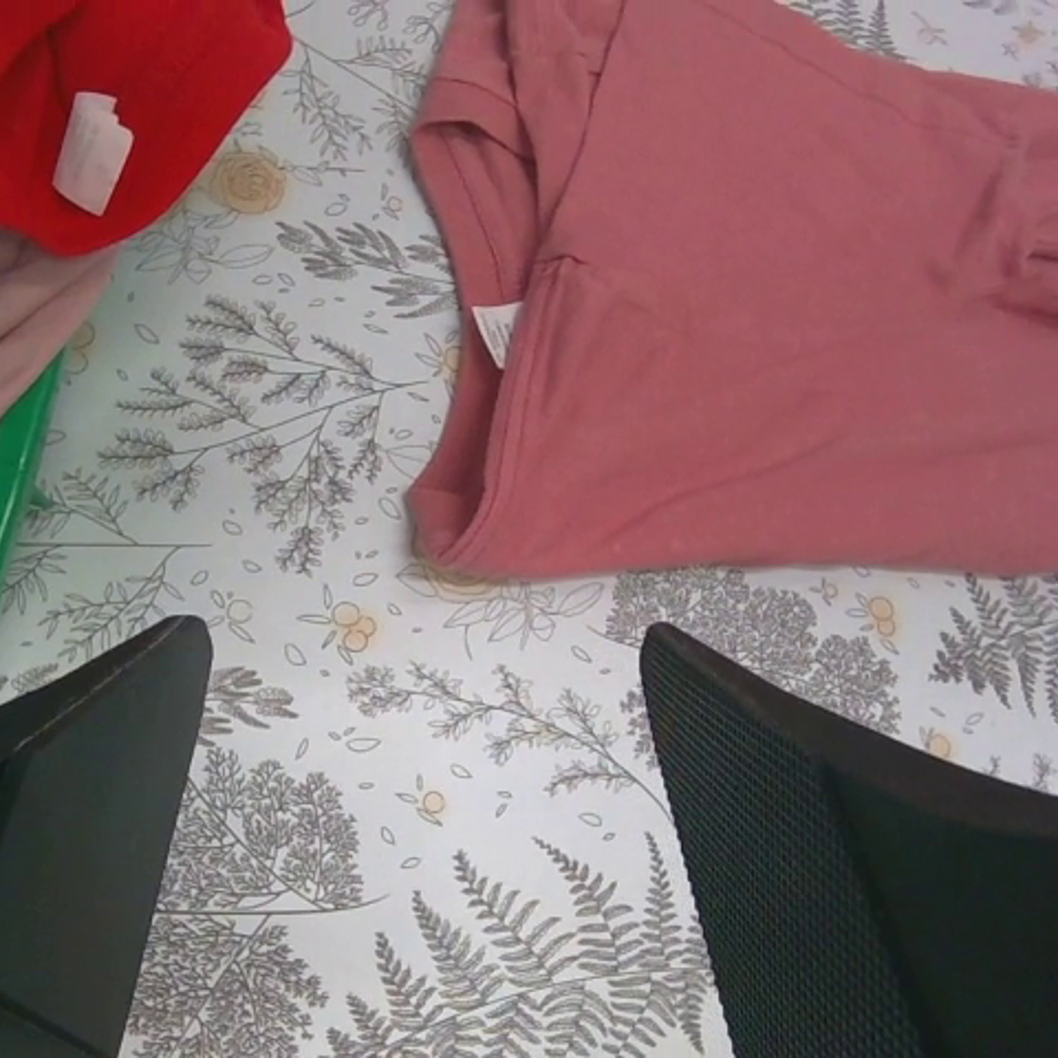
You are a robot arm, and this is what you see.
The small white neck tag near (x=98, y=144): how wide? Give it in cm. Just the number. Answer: 1.7
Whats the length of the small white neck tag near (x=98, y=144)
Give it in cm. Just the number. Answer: 3.0
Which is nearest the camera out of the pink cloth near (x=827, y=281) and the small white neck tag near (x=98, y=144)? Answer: small white neck tag
